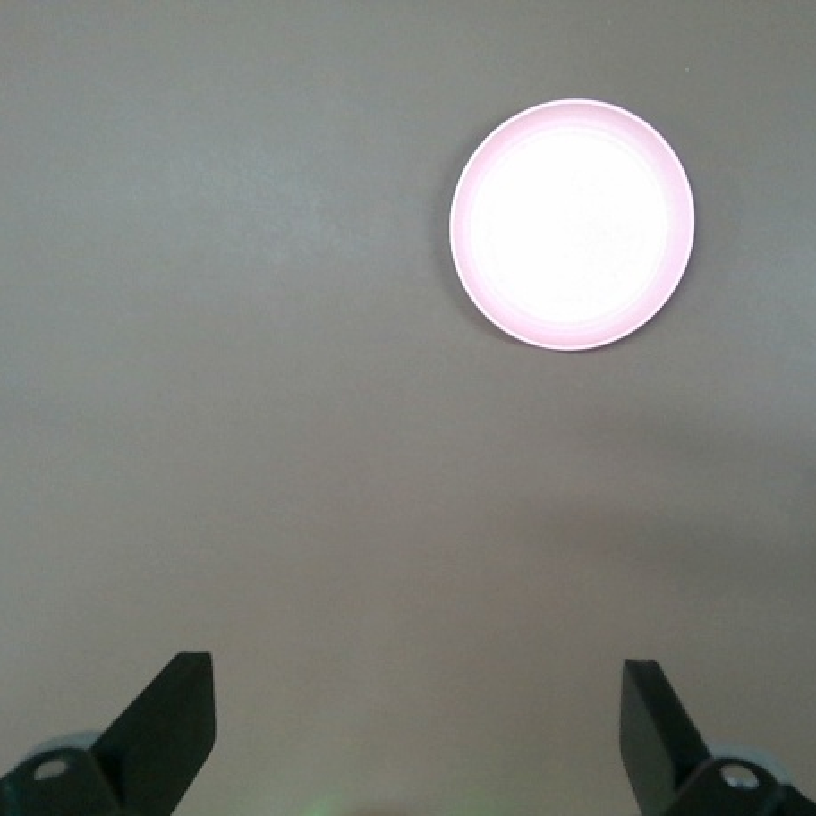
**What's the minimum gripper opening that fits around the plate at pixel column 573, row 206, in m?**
0.197 m

